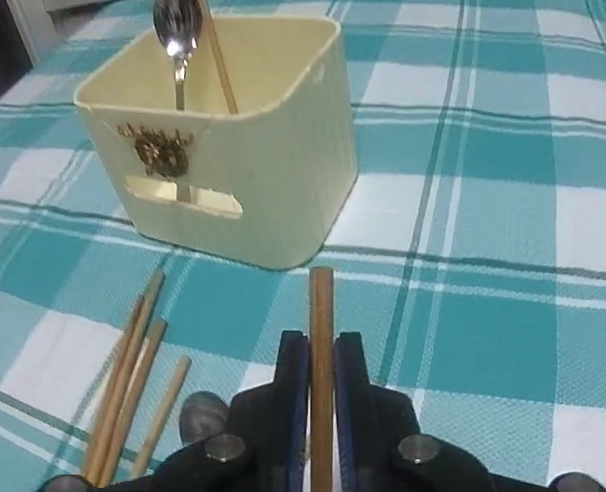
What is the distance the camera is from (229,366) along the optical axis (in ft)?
0.989

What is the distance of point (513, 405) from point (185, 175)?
0.756ft

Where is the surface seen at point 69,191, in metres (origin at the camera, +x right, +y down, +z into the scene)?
(-0.218, -0.048, 0.445)

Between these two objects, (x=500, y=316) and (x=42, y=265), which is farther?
(x=42, y=265)

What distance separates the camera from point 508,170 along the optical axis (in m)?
0.372

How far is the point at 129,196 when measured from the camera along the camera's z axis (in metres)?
0.354

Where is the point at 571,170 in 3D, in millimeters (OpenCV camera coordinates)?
(208, -57, 361)

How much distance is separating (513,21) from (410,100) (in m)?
0.223

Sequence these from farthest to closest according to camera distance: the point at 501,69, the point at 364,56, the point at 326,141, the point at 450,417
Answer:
the point at 364,56, the point at 501,69, the point at 326,141, the point at 450,417

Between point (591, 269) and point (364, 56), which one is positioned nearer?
point (591, 269)

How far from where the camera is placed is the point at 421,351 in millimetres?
287

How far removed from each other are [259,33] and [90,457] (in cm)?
30.7

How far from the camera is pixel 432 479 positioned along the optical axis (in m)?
0.066

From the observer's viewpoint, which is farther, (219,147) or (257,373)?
(257,373)

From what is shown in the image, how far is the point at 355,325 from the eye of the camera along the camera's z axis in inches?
12.11

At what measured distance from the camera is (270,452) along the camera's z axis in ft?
0.251

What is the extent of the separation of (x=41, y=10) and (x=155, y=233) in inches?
30.20

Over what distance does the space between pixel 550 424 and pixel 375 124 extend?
0.290 metres

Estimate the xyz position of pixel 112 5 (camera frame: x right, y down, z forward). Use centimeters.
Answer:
(-34.4, -42.2, 80.3)

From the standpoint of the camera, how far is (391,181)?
0.385 m

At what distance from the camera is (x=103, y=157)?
33.2 cm

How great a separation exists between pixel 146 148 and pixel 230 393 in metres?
0.153

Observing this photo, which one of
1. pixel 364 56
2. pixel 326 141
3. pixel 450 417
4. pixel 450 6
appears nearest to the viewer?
pixel 450 417
